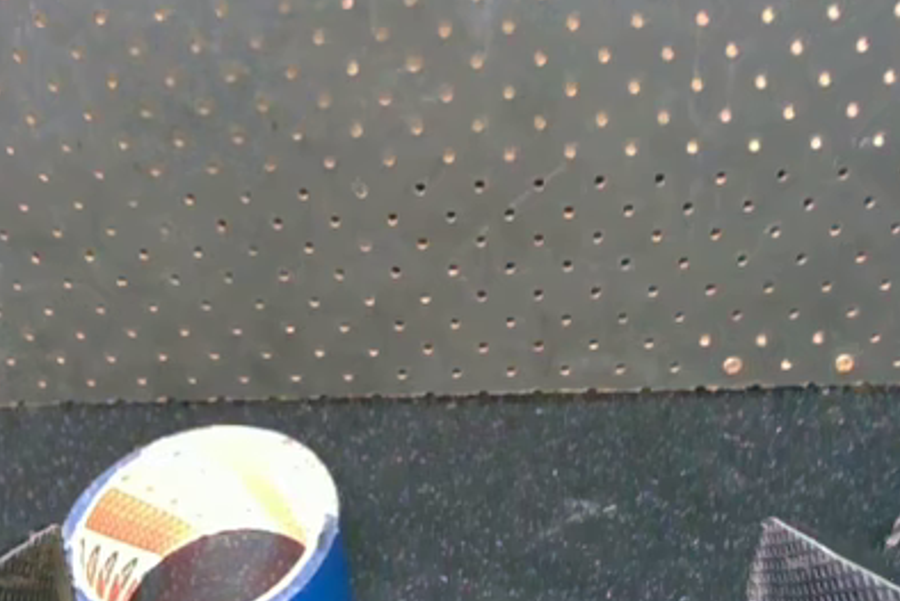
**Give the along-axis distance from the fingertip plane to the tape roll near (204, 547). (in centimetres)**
14.0 cm.

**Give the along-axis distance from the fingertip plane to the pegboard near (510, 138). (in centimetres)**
24.0 cm.

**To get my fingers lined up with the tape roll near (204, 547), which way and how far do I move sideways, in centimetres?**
Left: 8.5 cm.

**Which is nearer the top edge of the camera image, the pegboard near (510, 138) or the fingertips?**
The pegboard near (510, 138).

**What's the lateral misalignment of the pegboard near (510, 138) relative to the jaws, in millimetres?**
Right: 37 mm.

